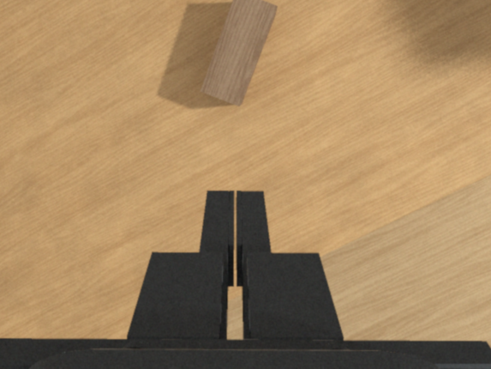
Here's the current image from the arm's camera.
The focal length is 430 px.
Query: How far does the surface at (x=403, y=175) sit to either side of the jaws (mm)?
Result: right: 192
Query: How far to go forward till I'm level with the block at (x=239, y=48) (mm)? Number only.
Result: 301
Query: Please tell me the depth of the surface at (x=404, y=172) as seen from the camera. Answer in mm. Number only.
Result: 485
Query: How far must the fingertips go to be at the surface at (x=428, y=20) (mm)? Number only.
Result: 410
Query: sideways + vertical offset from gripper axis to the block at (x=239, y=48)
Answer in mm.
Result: right: 4 and up: 5
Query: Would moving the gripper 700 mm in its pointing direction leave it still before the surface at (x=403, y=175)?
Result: no
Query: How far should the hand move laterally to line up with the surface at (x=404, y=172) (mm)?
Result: right: 193
